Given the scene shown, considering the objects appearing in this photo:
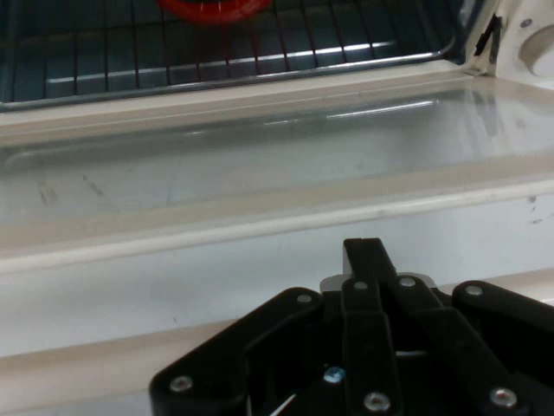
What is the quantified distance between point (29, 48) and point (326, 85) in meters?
0.261

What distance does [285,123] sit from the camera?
475 mm

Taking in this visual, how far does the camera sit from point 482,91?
1.589 ft

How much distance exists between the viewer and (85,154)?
45.7 cm

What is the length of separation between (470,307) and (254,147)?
34.0 centimetres

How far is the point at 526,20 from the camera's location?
39.8cm

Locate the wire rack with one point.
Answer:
(215, 52)

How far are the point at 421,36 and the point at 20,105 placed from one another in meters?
0.347

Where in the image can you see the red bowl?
[212,8]

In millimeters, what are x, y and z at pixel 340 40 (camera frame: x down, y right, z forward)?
(-149, 56, 468)

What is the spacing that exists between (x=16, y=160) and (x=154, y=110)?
12.9 centimetres

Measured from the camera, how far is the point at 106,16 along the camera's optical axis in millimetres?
481

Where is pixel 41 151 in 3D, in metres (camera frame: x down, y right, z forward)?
(-0.049, -0.204, 0.458)

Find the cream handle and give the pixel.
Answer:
(112,353)

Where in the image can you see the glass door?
(260, 165)

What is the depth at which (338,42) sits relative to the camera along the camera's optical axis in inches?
18.41

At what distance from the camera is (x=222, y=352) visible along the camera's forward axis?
0.120 m

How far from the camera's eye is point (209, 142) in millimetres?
465
